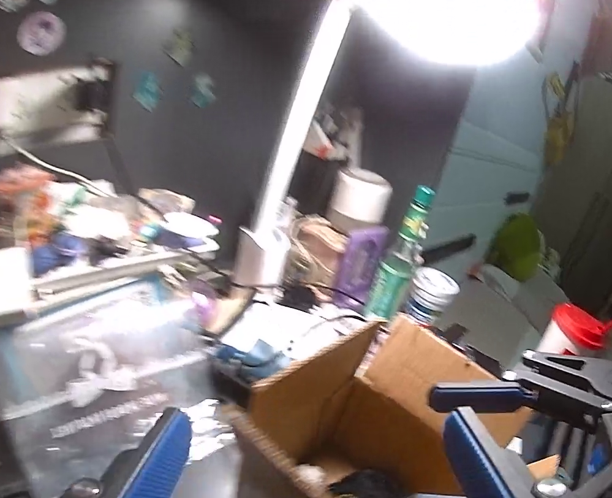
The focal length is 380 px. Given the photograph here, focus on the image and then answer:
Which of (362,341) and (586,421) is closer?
(586,421)

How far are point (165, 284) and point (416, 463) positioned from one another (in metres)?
0.311

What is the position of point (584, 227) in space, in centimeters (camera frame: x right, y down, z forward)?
(191.9, -23.4, 208.7)

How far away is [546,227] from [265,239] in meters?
2.532

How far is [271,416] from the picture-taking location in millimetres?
238

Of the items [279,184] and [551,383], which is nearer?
[551,383]

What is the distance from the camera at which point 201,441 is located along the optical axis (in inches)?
13.31

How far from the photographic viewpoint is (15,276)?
242mm

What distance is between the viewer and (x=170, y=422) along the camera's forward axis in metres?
0.099

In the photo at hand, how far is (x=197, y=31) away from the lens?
43.4 cm

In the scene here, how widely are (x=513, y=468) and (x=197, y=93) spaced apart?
1.750 feet

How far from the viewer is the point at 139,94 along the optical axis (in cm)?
42.7

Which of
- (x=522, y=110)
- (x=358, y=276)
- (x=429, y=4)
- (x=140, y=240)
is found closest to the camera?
(x=429, y=4)

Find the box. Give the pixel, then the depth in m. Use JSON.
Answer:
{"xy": [369, 421], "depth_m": 0.326}

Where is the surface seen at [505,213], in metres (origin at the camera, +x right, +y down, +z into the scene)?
(0.821, -0.172, 1.400)

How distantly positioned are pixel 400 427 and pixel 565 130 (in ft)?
7.921

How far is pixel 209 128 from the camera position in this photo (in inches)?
20.49

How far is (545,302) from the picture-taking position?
1273mm
